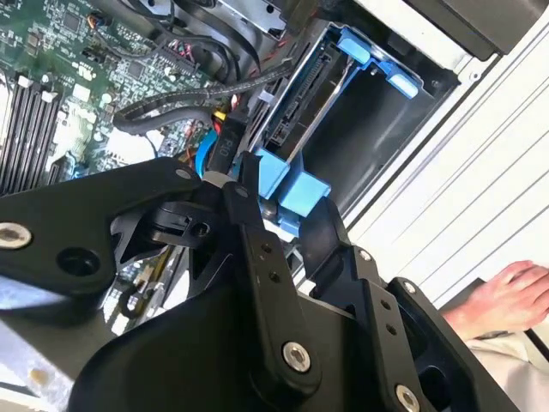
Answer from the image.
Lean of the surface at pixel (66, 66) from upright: 86 degrees
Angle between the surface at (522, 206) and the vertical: 90 degrees
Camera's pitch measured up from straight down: 32 degrees
